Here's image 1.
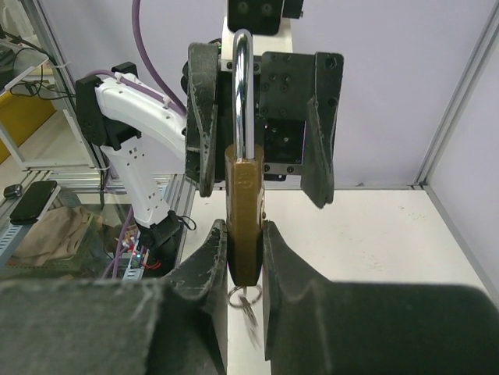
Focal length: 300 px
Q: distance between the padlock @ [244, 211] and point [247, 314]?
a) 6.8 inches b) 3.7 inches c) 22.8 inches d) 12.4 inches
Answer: c
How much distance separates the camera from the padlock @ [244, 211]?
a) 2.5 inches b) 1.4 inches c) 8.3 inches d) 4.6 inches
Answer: d
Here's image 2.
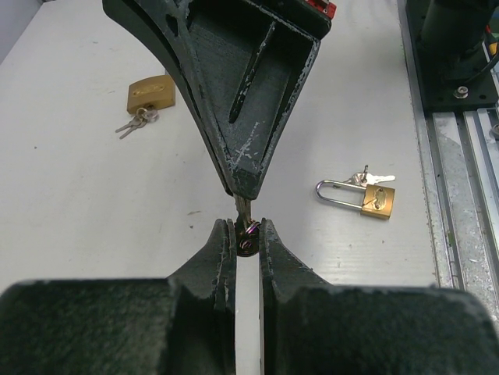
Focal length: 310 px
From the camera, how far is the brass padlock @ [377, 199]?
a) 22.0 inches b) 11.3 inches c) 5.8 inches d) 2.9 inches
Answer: b
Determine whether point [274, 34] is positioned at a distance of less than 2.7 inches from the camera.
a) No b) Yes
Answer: a
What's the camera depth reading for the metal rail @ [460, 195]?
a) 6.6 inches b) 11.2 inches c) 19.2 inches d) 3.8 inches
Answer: b
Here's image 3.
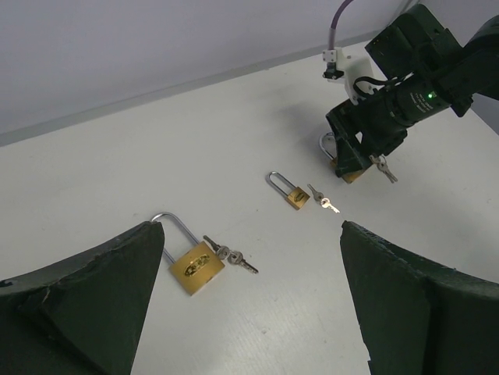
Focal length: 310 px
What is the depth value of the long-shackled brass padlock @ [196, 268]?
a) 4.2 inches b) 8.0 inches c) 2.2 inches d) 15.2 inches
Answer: d
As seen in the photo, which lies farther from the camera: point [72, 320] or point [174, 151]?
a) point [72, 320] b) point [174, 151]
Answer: b
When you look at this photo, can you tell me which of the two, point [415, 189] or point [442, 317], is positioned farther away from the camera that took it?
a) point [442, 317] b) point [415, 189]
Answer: b
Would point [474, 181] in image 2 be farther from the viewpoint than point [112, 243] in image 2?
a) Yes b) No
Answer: b
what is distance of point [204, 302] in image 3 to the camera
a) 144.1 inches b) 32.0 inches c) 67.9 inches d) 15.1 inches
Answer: d
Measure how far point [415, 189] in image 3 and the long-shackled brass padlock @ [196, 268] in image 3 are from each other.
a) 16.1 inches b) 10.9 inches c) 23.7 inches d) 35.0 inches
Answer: a
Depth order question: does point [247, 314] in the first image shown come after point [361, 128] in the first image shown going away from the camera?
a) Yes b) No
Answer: b
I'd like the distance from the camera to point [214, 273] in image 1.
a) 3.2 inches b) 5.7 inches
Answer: a
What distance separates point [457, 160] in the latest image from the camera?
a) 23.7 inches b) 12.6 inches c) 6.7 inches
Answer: a
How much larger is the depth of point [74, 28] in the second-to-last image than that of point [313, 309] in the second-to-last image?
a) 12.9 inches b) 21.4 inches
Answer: b
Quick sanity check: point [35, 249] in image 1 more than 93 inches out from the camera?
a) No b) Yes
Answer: a
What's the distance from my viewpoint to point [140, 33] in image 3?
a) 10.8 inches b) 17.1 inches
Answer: b
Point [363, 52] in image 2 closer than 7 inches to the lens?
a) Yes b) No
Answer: b
